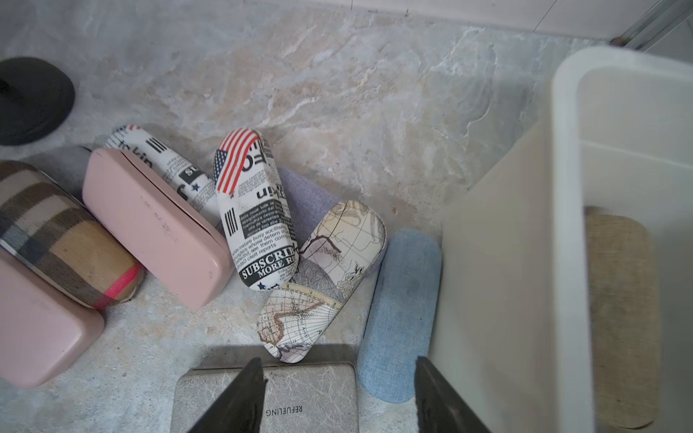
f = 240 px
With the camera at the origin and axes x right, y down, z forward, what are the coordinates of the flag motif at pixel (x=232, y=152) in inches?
(-4.2, -2.9, 9.8)
